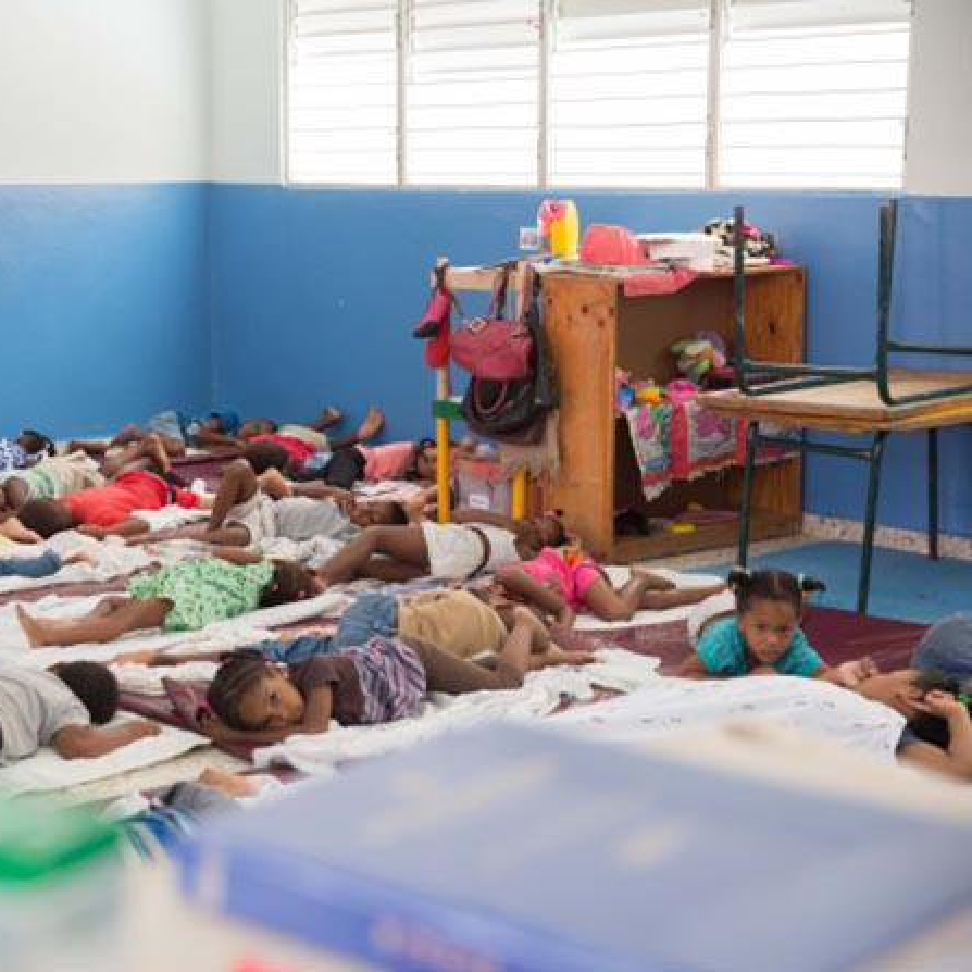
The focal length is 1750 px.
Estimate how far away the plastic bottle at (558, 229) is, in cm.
709.0
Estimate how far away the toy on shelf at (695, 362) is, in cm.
721.1
